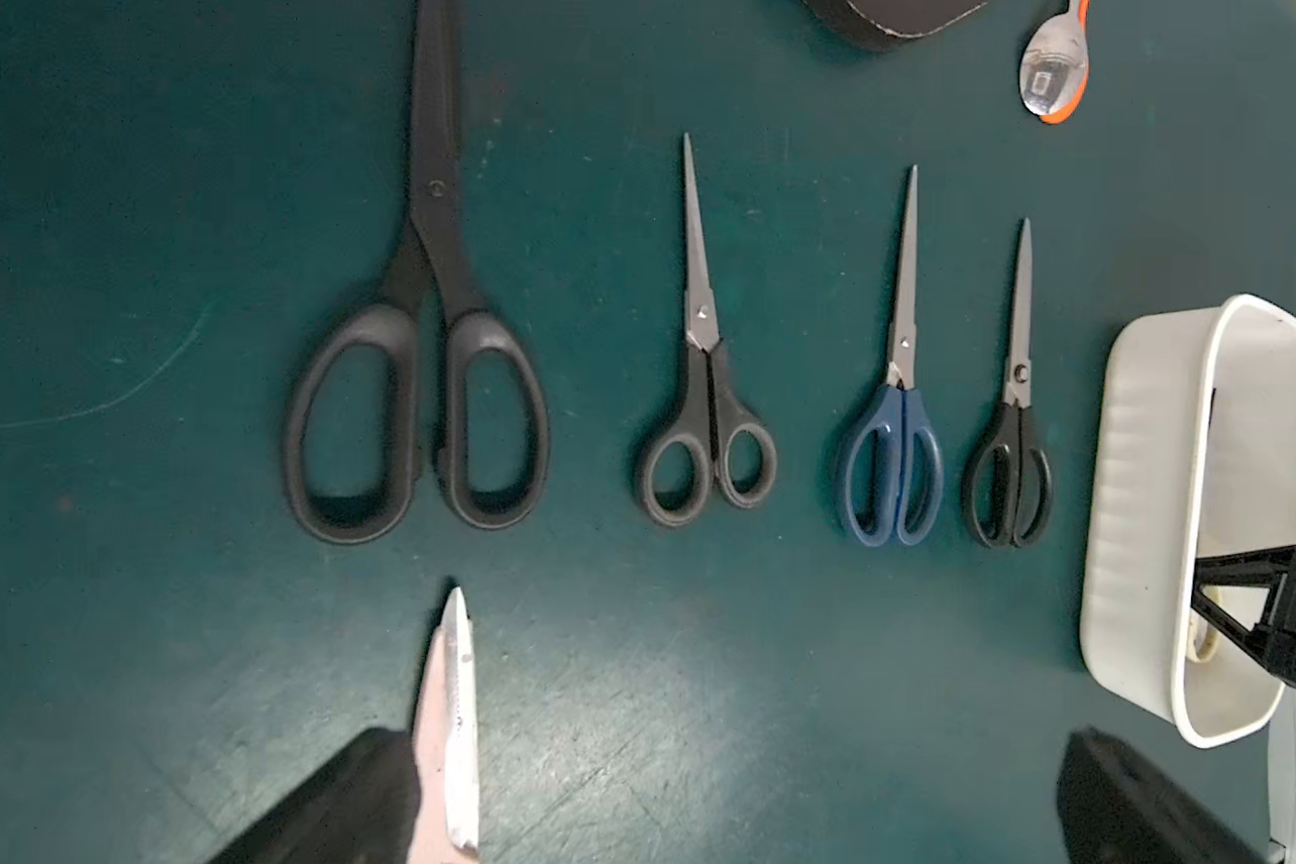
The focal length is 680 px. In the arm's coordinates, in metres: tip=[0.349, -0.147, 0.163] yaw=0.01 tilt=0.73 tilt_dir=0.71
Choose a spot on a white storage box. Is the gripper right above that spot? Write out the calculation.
White storage box: pixel (1198, 473)
Going straight down, the gripper lands at: (475, 543)
Error right in the picture: about 0.353 m
Error up in the picture: about 0.000 m
Picture right, in the arm's axes = (cos(yaw), sin(yaw)) = (cos(0.01), sin(0.01)) = (1.000, 0.010)
Picture up, in the arm's axes = (-sin(yaw), cos(yaw)) = (-0.010, 1.000)
Move = error right * picture right + error up * picture up = 0.353 * (1.000, 0.010) + 0.000 * (-0.010, 1.000) = (0.353, 0.004) m
Goal = tip + move = (0.349, -0.147) + (0.353, 0.004) = (0.702, -0.143) m
Distance to move = sqrt(0.353^2 + 0.004^2) = 0.353 m
Lined up (within 0.02 m)? 0.353 >= 0.02, so no
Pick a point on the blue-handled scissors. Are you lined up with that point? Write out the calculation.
Blue-handled scissors: pixel (902, 512)
Going straight down, the gripper lands at: (475, 543)
Error right in the picture: about 0.187 m
Error up in the picture: about -0.010 m (measured in the arm's xy plane; from this camera angle, the point appears above the landing spot)
Picture right, in the arm's axes = (cos(yaw), sin(yaw)) = (cos(0.01), sin(0.01)) = (1.000, 0.010)
Picture up, in the arm's axes = (-sin(yaw), cos(yaw)) = (-0.010, 1.000)
Move = error right * picture right + error up * picture up = 0.187 * (1.000, 0.010) + (-0.010) * (-0.010, 1.000) = (0.187, -0.008) m
Goal = tip + move = (0.349, -0.147) + (0.187, -0.008) = (0.536, -0.155) m
Distance to move = sqrt(0.187^2 + (-0.008)^2) = 0.187 m
Lined up (within 0.02 m)? 0.187 >= 0.02, so no
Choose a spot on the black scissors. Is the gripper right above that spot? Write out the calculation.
Black scissors: pixel (431, 259)
Going straight down, the gripper lands at: (475, 543)
Error right in the picture: about -0.013 m
Error up in the picture: about 0.083 m
Picture right, in the arm's axes = (cos(yaw), sin(yaw)) = (cos(0.01), sin(0.01)) = (1.000, 0.010)
Picture up, in the arm's axes = (-sin(yaw), cos(yaw)) = (-0.010, 1.000)
Move = error right * picture right + error up * picture up = -0.013 * (1.000, 0.010) + 0.083 * (-0.010, 1.000) = (-0.014, 0.083) m
Goal = tip + move = (0.349, -0.147) + (-0.014, 0.083) = (0.335, -0.064) m
Distance to move = sqrt((-0.014)^2 + 0.083^2) = 0.084 m
Lined up (within 0.02 m)? 0.084 >= 0.02, so no
